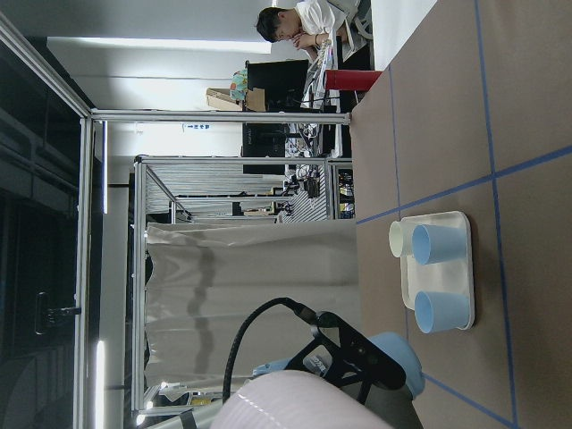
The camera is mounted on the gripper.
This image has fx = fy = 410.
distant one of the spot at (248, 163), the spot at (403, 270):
The spot at (248, 163).
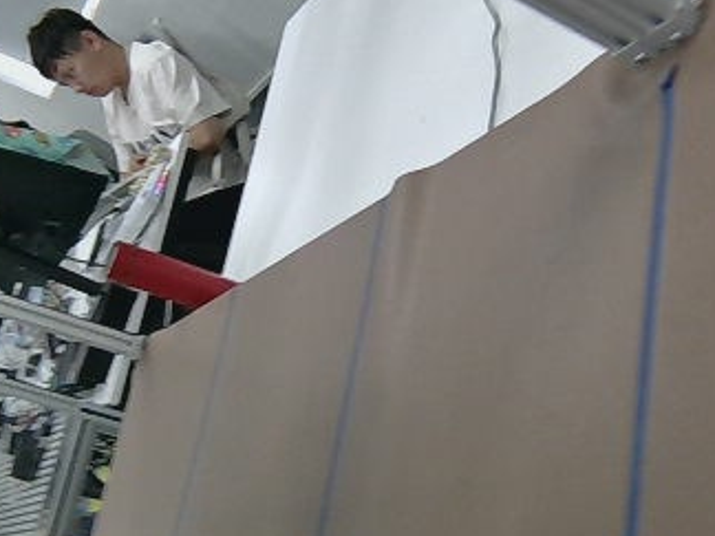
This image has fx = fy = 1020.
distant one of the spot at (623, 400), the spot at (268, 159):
The spot at (268, 159).
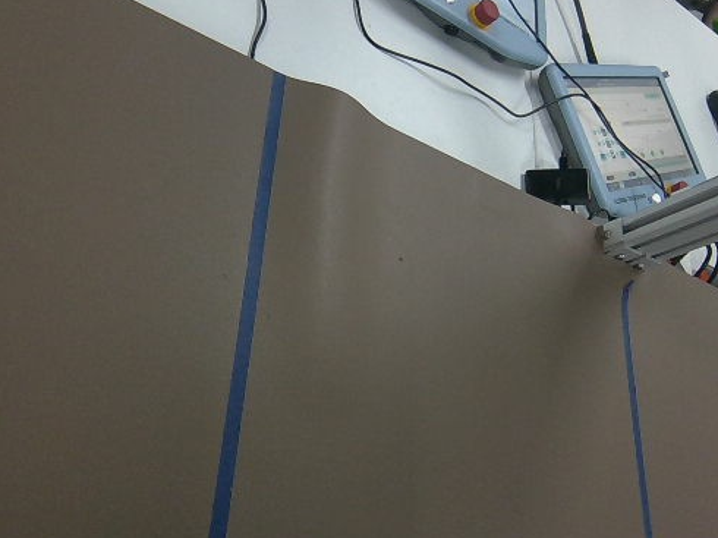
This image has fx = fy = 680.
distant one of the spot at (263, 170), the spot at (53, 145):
The spot at (263, 170).
